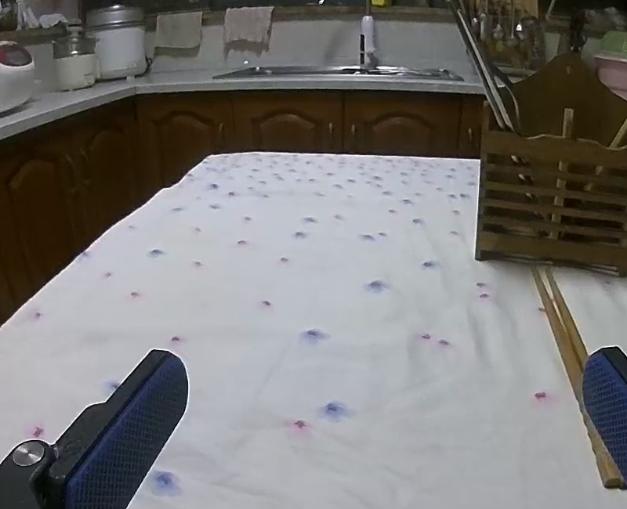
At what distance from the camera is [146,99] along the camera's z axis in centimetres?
146.5

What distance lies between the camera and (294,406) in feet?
0.82

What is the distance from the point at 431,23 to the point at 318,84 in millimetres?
680

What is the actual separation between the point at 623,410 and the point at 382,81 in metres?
1.35

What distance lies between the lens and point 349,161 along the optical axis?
690 mm

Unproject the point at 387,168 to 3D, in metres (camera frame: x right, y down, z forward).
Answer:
(0.102, -0.119, 0.658)

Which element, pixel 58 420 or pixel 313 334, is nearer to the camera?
pixel 58 420

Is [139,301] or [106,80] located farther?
[106,80]

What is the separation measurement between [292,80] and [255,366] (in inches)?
47.99

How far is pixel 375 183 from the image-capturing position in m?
0.60

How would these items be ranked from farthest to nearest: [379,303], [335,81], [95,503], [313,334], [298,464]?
[335,81], [379,303], [313,334], [298,464], [95,503]

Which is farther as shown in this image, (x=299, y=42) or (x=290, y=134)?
(x=299, y=42)

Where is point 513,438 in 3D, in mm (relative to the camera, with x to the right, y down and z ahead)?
(97, 95, 216)

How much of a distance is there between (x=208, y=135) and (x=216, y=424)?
4.448 feet

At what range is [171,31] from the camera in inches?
73.22

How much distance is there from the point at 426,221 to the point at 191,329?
10.52 inches

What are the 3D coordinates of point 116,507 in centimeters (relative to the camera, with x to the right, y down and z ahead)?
(-3.9, 4.8, 7.8)

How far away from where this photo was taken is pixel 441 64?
173.3cm

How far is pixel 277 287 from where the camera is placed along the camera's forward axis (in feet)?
1.21

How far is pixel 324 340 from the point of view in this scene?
30.6 centimetres

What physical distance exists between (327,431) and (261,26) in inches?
73.65

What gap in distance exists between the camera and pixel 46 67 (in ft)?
4.83

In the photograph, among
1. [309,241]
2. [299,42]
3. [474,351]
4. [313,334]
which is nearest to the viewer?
[474,351]
